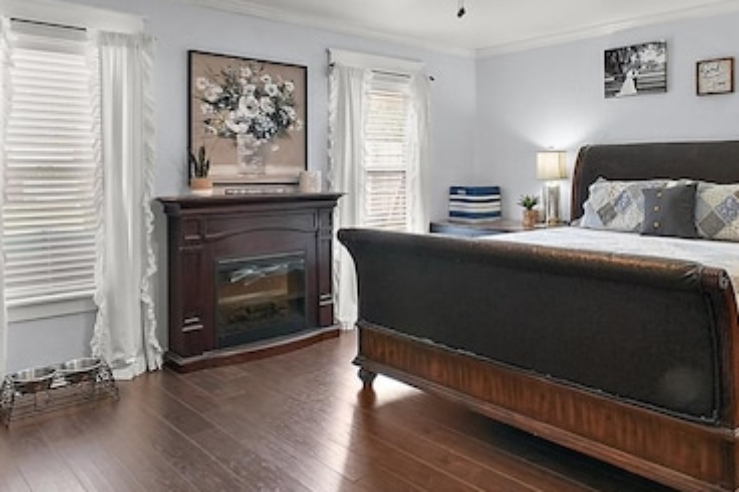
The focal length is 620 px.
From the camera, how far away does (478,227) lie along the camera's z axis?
554 cm

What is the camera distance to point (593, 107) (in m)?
5.21

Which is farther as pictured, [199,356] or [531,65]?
[531,65]

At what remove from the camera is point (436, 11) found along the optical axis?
4.64 meters

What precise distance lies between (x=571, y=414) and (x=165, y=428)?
204 centimetres

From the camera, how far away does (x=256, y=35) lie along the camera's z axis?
186 inches

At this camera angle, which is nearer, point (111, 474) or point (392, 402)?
point (111, 474)

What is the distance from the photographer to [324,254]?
5008mm

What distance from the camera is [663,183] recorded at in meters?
4.27

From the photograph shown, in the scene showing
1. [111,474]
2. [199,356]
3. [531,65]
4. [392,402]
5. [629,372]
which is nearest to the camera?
[629,372]

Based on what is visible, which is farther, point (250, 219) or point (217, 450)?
point (250, 219)

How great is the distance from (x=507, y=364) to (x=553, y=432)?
1.16ft

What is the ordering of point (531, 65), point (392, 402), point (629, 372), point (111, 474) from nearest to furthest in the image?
1. point (629, 372)
2. point (111, 474)
3. point (392, 402)
4. point (531, 65)

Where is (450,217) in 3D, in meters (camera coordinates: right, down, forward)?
(0.82, -0.29, 6.15)

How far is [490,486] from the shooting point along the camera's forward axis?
265 cm

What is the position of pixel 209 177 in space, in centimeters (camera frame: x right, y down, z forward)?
(-113, -50, 457)

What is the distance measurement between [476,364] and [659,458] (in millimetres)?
948

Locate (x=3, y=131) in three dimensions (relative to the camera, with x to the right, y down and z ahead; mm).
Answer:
(-2102, -678, 3775)

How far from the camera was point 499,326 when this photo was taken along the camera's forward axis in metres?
2.92

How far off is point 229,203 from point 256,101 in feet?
2.83

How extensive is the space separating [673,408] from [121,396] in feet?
10.0

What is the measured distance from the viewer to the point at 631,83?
192 inches

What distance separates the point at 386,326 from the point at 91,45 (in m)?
2.56
